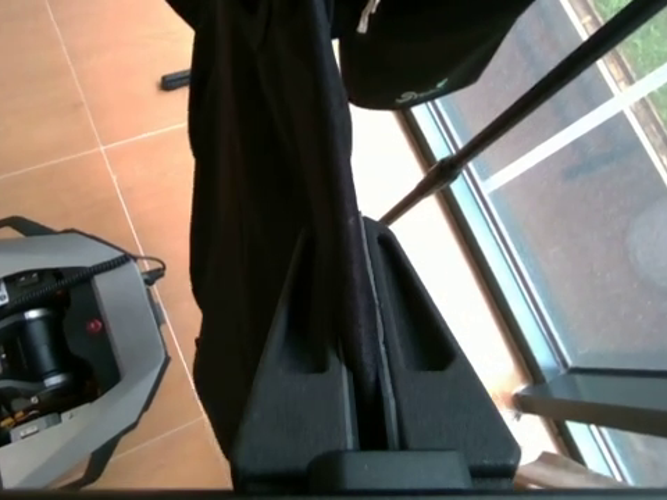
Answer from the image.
[request] Is pixel column 550, row 228 set back farther from the camera than pixel column 64, row 447? (Y/N)
[reply] Y
[request] depth from camera for pixel column 495, row 372
A rough figure will do.
[reply] 1.4m
[request] Which is farther away in this picture, pixel column 434, row 225 or pixel column 95, row 89?
[reply] pixel column 434, row 225
[request] What's the camera depth reading for pixel column 160, row 318? A rough figure will do.
[reply] 1.0m
